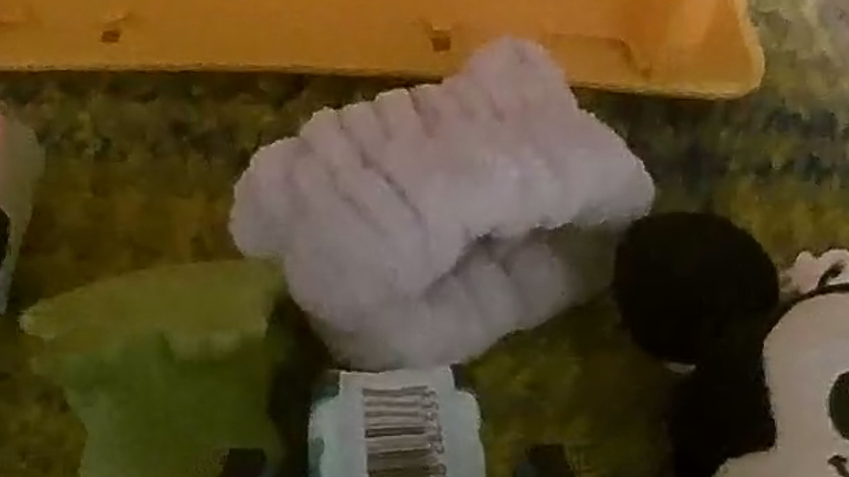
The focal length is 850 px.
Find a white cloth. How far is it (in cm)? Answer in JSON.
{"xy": [436, 220], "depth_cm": 15.4}
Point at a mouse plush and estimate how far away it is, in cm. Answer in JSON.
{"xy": [826, 418], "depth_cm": 13.0}
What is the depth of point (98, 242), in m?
0.203
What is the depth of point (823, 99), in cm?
24.9
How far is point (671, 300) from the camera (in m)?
0.166
